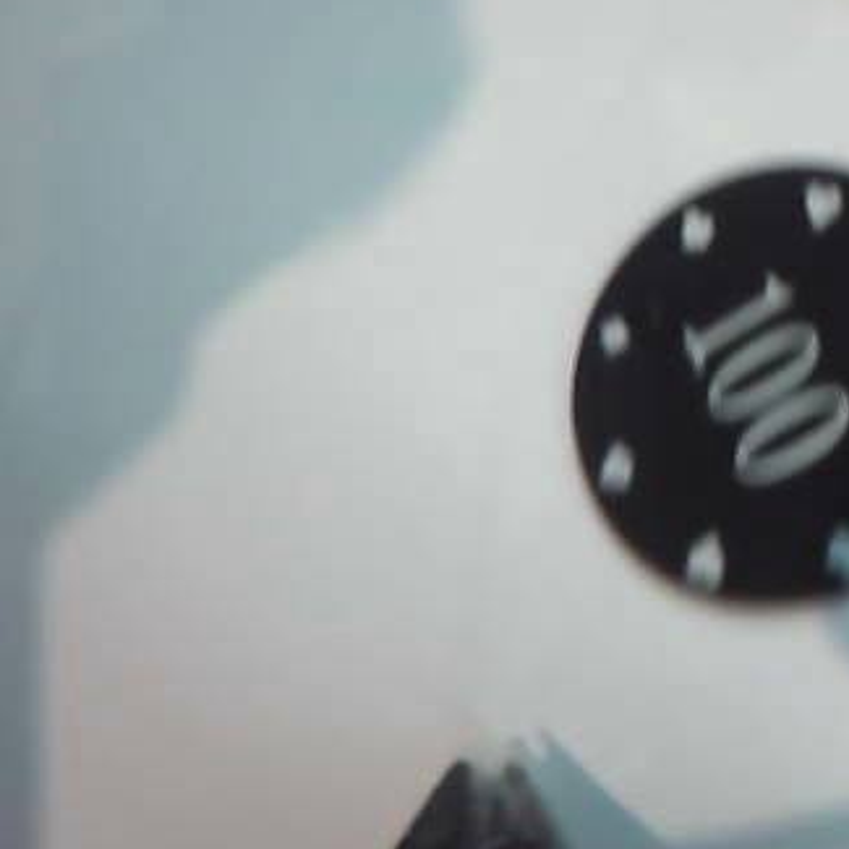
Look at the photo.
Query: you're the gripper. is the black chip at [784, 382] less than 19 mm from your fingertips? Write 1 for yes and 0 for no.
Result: 0
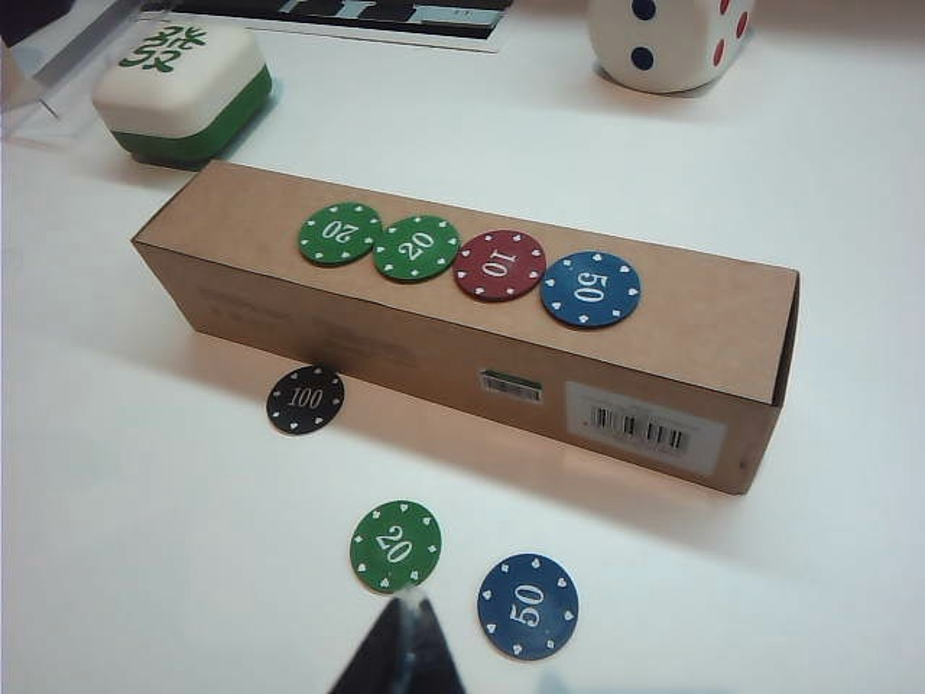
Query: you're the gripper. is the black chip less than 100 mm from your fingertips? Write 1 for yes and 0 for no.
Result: 0
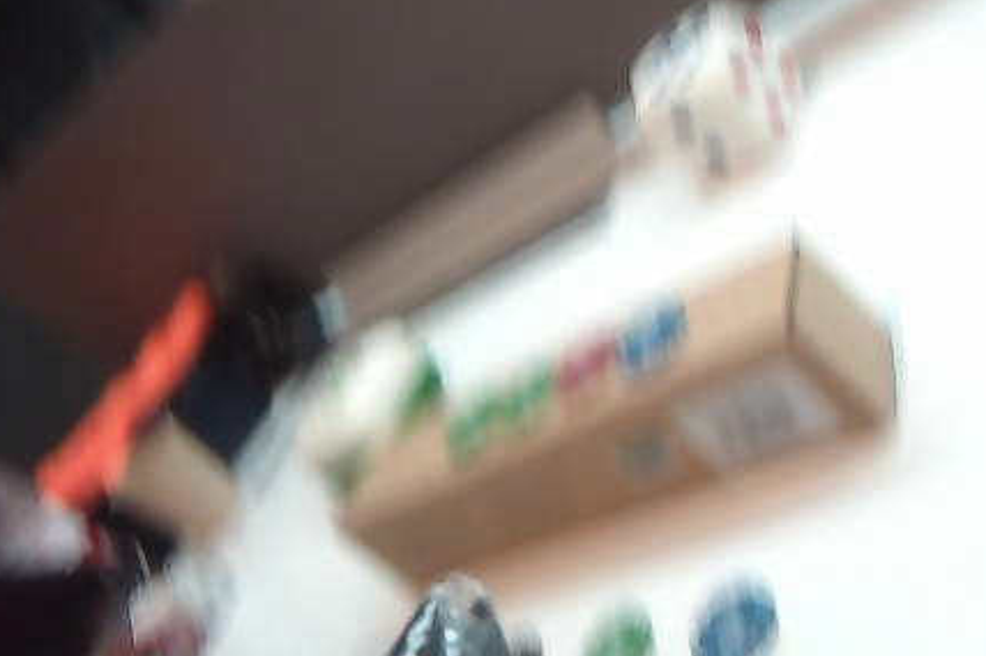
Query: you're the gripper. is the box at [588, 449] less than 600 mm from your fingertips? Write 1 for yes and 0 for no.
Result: 1
